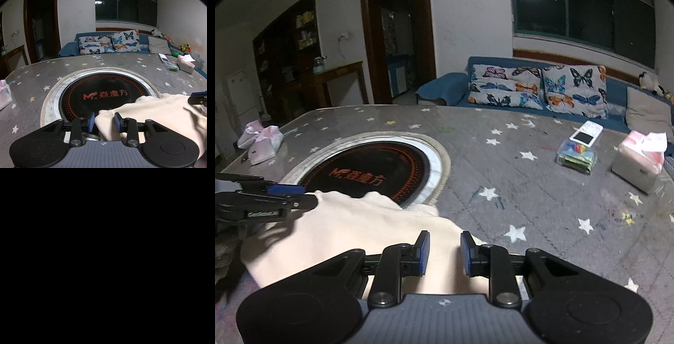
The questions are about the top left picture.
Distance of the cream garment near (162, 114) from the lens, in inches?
5.9 inches

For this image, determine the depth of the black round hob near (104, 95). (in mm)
244 millimeters

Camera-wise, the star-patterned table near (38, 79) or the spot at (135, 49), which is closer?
the star-patterned table near (38, 79)

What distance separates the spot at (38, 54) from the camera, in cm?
253.4 centimeters

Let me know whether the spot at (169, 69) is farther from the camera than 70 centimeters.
no

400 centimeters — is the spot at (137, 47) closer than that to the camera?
yes

